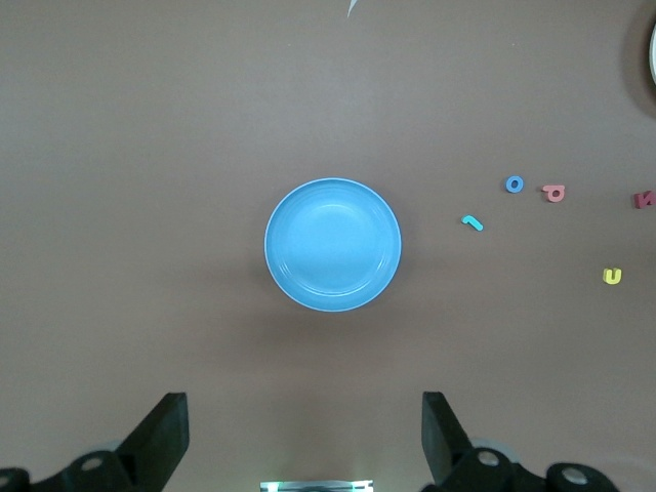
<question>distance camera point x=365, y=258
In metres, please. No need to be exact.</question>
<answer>0.59 metres</answer>
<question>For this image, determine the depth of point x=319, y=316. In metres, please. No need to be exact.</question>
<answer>0.62 metres</answer>
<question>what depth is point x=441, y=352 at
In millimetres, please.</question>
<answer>636 millimetres</answer>
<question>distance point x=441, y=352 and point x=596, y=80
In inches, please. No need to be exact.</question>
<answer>18 inches</answer>
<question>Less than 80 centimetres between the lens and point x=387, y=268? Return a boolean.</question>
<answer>true</answer>
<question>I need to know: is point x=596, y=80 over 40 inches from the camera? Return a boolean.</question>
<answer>false</answer>
